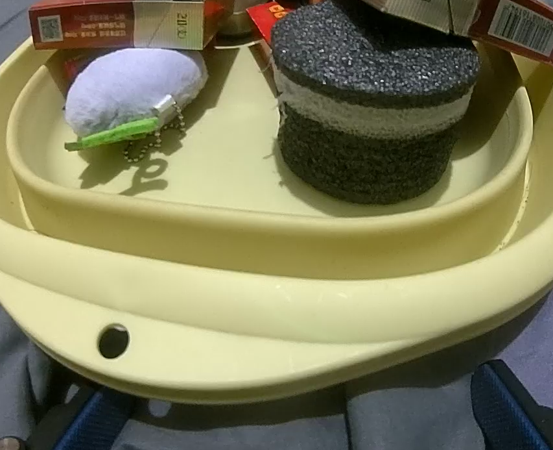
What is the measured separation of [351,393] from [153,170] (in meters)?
0.10

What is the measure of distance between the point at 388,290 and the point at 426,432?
1.92 inches

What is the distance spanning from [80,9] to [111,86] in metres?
0.04

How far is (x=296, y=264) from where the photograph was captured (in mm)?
87

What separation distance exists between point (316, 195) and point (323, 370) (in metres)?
0.07

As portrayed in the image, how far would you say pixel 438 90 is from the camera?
90 mm

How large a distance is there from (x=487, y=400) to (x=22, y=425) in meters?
0.13

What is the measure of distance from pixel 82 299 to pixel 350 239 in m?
0.06

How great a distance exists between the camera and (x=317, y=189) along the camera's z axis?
12.8cm

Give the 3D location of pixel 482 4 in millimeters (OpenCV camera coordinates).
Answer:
(58, -66, 92)

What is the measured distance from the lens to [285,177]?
0.13 m

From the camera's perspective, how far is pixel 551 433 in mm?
62

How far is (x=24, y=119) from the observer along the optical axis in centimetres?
12.9

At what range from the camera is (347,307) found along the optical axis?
0.07 m

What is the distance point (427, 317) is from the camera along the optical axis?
0.07 m

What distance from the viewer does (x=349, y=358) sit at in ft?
0.21

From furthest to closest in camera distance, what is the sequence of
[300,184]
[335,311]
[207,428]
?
[300,184], [207,428], [335,311]

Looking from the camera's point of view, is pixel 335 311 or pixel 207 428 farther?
pixel 207 428

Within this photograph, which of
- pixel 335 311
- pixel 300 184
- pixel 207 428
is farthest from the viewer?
pixel 300 184

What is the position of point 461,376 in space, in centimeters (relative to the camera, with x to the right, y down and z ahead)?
(5.2, 4.3, 9.8)

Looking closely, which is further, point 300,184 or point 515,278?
point 300,184

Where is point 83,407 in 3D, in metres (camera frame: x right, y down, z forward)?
(-0.047, 0.042, 0.080)

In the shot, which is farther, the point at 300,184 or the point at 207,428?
the point at 300,184
